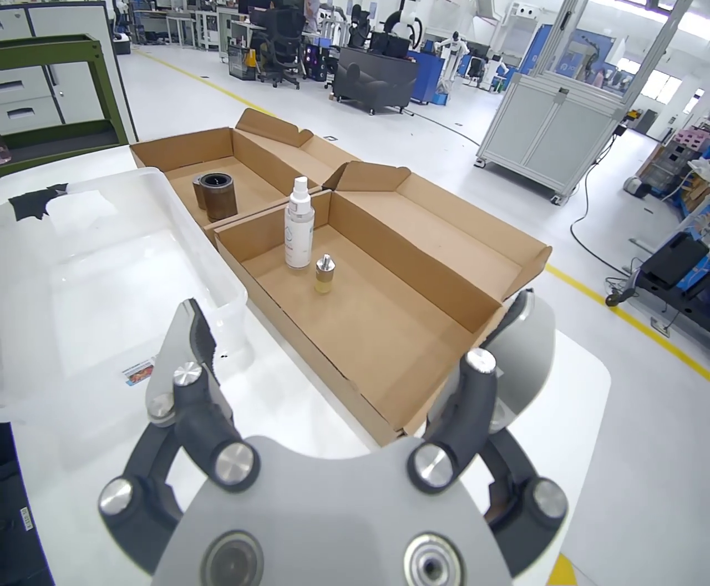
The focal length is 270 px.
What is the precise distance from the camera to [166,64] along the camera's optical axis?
11.845 feet

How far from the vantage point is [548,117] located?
2.057m

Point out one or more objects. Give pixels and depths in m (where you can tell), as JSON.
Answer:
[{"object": "small metal fitting", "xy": [324, 274], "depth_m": 0.359}, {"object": "clear plastic bin", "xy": [138, 183]}, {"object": "white spray bottle", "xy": [298, 227], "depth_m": 0.353}]

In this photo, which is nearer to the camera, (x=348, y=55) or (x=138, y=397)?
(x=138, y=397)

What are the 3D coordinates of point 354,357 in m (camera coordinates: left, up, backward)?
(-0.006, -0.094, -0.324)

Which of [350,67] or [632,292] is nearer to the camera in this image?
[632,292]

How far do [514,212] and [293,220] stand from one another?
225.9 centimetres

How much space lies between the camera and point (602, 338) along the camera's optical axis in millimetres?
1249

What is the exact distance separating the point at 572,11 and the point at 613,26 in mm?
484

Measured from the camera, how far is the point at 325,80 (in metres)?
4.284

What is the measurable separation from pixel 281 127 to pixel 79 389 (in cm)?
67.0

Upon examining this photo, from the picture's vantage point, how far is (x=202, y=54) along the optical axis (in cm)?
449.4

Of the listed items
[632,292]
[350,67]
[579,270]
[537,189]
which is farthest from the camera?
[350,67]

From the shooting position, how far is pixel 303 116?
9.279 ft

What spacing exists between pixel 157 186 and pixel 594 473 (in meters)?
1.431

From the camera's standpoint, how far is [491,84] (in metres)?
5.570

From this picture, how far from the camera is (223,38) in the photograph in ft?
12.976

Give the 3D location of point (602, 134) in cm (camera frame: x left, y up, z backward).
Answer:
(-195.7, 111.6, -188.0)
